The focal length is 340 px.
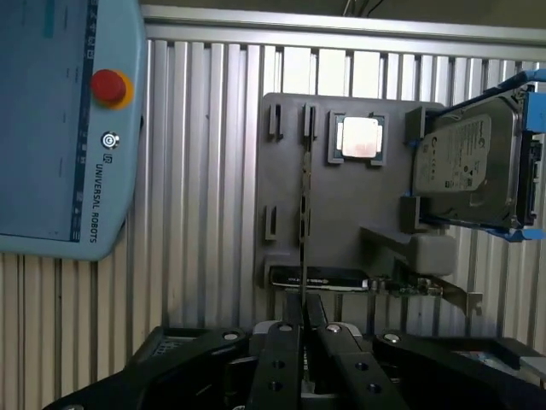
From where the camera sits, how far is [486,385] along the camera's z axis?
78 mm

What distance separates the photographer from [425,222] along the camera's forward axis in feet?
1.140

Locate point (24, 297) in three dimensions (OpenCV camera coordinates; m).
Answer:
(-0.281, 0.100, 0.376)

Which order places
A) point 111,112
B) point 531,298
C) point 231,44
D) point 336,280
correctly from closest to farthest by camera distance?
point 336,280
point 111,112
point 231,44
point 531,298

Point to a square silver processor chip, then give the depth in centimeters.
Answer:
[358, 137], 36.1 centimeters

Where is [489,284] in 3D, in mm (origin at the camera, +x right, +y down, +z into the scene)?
(260, 90, 398)

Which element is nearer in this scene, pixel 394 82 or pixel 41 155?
pixel 41 155

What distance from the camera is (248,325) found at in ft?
1.268

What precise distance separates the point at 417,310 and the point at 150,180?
1.131 ft

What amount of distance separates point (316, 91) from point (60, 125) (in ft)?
0.887

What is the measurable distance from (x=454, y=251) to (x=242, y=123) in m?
0.249

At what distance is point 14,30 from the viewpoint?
32.8cm

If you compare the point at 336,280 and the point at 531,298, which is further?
the point at 531,298

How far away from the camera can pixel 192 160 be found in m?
0.375

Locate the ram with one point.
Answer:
(303, 224)

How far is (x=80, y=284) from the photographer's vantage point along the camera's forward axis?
1.229 feet

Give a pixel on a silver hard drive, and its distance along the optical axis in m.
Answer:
(465,166), 0.283 m

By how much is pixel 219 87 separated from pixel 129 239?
0.198m

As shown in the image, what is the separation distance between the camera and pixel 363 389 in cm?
7.3

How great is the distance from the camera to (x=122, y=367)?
38.2cm
